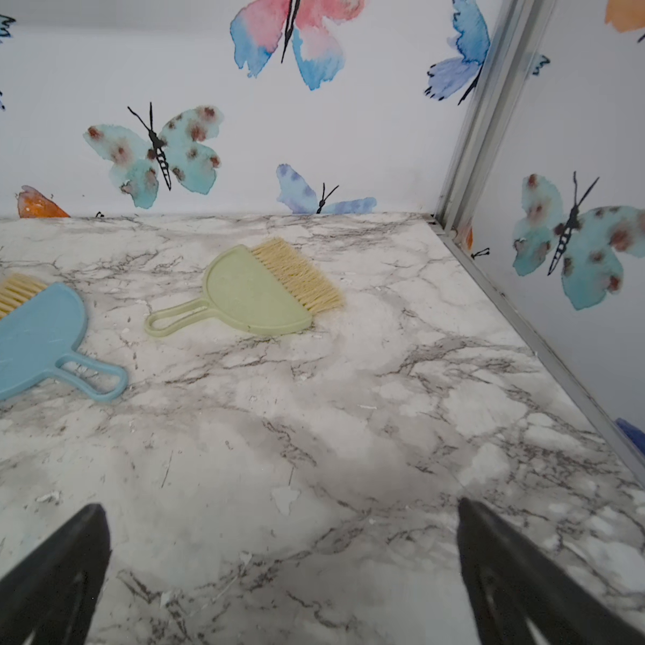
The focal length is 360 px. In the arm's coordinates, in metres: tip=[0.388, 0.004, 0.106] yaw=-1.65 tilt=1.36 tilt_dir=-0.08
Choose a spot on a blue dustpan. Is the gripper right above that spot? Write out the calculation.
Blue dustpan: pixel (18, 352)
Where the gripper would land: (264, 636)
Offset right in the picture ≈ -0.183 m
Offset up in the picture ≈ 0.144 m
Picture right, in the arm's axes = (cos(yaw), sin(yaw)) = (cos(-1.65), sin(-1.65)) = (-0.079, -0.997)
Picture up, in the arm's axes = (-sin(yaw), cos(yaw)) = (0.997, -0.079)
Move = offset right × picture right + offset up × picture up = -0.183 × (-0.079, -0.997) + 0.144 × (0.997, -0.079) = (0.158, 0.171) m
Goal = tip + move = (0.388, 0.004) + (0.158, 0.171) = (0.546, 0.175) m
Length of the move = √(0.158² + 0.171²) = 0.233 m
Lined up (within 0.02 m)? 0.233 ≥ 0.02, so no
